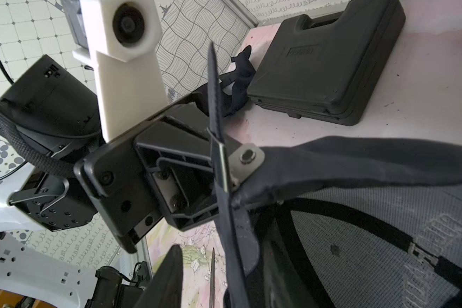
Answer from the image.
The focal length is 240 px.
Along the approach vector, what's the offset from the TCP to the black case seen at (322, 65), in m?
Looks like 0.305 m.
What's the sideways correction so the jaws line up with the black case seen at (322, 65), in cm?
For the black case seen at (322, 65): 15.7 cm to the right.
